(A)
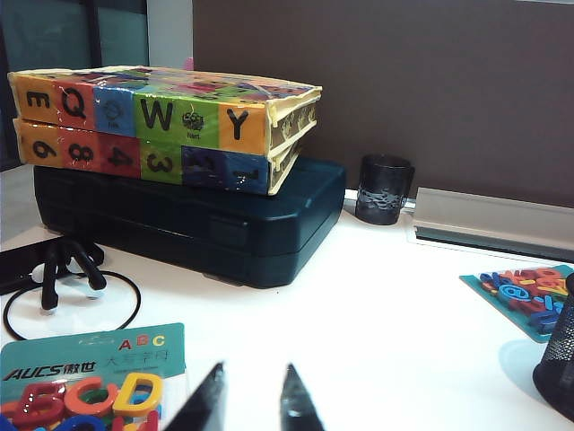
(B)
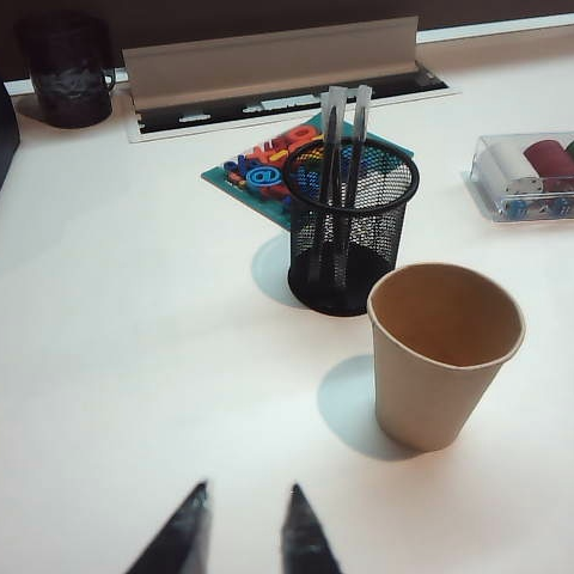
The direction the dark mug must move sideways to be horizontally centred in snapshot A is left.
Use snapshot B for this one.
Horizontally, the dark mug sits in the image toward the left.
